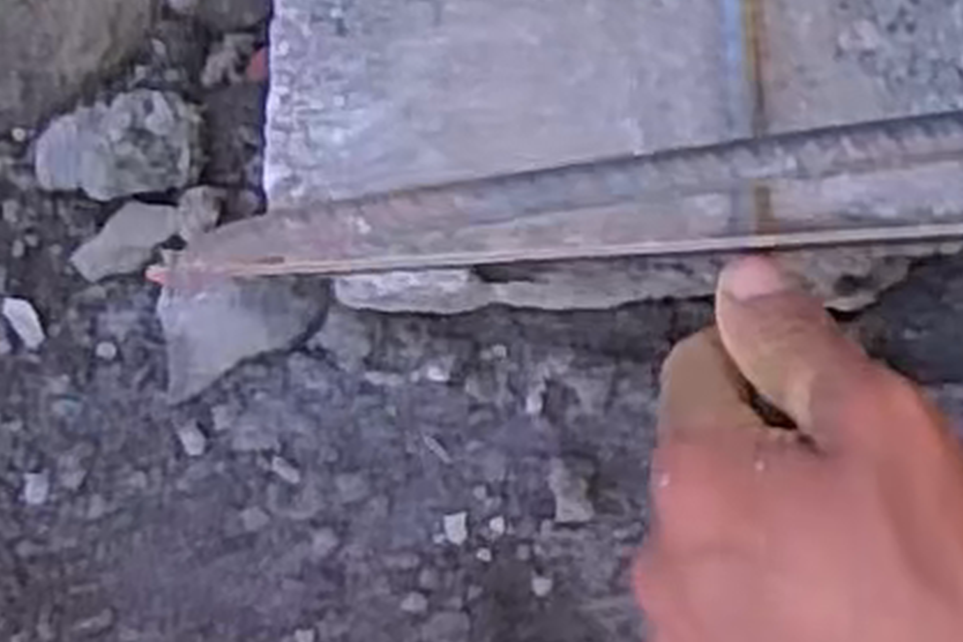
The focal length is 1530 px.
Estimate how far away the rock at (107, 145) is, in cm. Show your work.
Edges: (30, 157), (202, 135)
True size ≈ 5.9 cm
Size in pixels = √((202 − 30)² + (157 − 135)²) = 173 px
Distance from the camera = focal length × true size ÷ size in pixels = 1530 × 5.9 ÷ 173 = 52.2 cm
